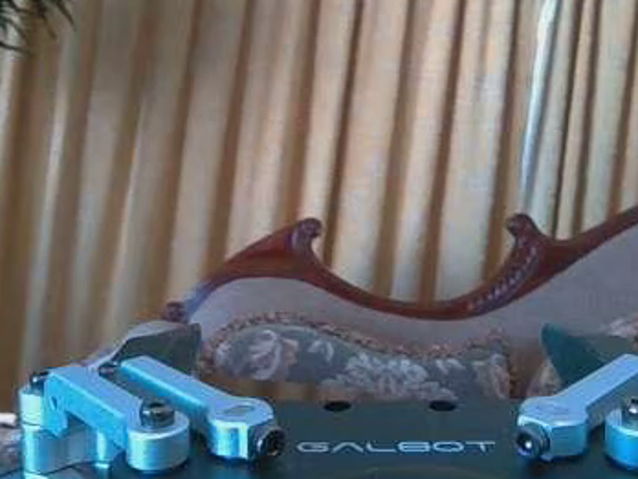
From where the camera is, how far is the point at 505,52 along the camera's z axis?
2.355m

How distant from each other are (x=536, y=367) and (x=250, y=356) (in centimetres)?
67.2

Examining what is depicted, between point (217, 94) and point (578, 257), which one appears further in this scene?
point (217, 94)

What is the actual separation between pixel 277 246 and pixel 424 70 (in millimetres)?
885

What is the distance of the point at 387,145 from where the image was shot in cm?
238.3

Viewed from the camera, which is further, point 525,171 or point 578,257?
point 525,171

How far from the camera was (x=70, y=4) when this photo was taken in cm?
228.1

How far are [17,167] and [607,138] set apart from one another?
1.987m

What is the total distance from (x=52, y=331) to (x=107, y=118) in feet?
2.359

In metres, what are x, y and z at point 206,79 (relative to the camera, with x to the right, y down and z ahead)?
(-0.374, -0.532, 2.373)

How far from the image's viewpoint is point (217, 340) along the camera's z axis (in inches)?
64.78

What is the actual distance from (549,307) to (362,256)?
0.711m

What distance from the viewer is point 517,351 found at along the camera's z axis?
1.745 m

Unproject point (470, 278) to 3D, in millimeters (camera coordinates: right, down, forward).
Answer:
(503, 125, 2412)

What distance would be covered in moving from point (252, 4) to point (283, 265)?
38.43 inches

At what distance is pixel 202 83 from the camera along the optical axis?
2.374 meters

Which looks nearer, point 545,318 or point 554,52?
point 545,318

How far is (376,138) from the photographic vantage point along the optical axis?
237.9 centimetres

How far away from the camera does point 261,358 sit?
1.596 meters

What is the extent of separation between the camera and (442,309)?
6.237 feet

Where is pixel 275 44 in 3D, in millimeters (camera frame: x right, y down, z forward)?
(-144, -648, 2363)
